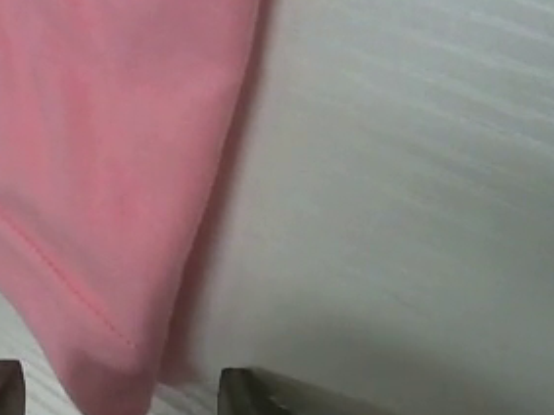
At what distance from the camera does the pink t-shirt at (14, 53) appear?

15.7 centimeters

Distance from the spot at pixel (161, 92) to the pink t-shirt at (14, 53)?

4.2 centimeters

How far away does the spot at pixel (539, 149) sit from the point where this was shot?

10.5 centimeters

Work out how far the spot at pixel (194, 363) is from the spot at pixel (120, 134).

4.9 centimeters

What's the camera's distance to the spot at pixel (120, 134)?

14.3 centimeters

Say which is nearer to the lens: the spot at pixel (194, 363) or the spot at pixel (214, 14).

the spot at pixel (214, 14)

